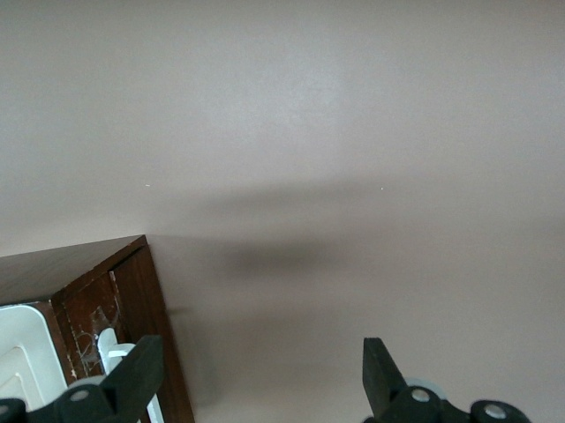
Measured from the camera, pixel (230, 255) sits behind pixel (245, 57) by 66 millimeters.
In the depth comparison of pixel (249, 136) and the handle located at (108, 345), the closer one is the handle located at (108, 345).
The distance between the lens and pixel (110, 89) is 449 millimeters.
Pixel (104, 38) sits 434 millimeters from the camera.
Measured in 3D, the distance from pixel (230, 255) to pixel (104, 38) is 330 millimeters.
